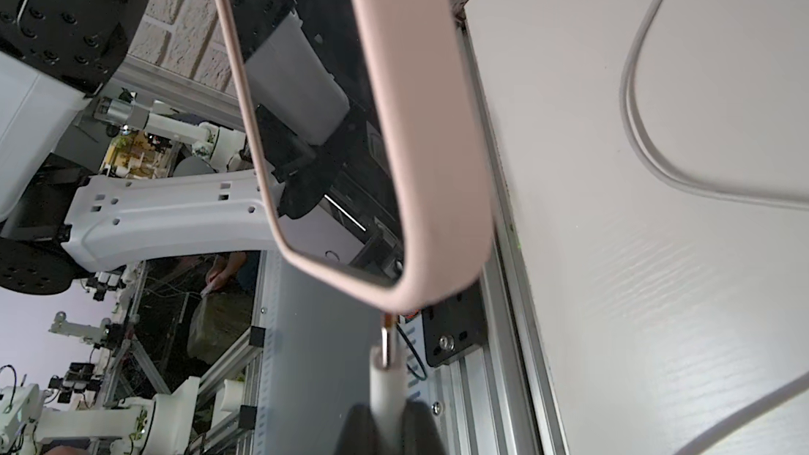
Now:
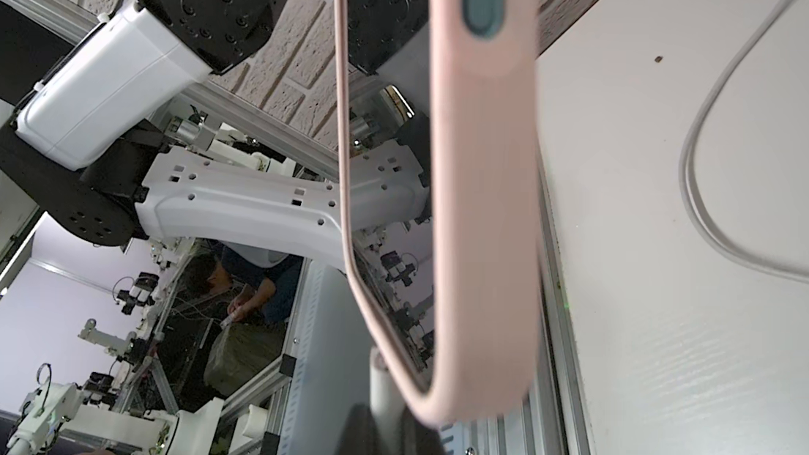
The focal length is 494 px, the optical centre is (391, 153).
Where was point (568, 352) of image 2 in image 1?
[524, 295]
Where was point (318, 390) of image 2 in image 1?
[289, 358]
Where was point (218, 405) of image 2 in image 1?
[194, 383]
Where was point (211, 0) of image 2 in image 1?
moved
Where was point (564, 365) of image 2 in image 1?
[521, 309]
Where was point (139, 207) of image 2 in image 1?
moved
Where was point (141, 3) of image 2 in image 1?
moved
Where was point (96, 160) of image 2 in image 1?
moved
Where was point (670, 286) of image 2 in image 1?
[618, 219]
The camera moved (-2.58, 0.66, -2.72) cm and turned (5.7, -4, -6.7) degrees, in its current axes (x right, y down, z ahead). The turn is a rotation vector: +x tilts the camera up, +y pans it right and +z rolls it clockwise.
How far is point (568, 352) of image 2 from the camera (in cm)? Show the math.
Same point in image 1: (524, 295)
Lens distortion: small, but non-square pixels can throw off triangulation
Depth by eye ≈ 39.5 cm
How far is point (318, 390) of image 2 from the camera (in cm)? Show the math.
Same point in image 1: (289, 358)
Lens distortion: small, but non-square pixels can throw off triangulation
Depth by eye ≈ 72.9 cm
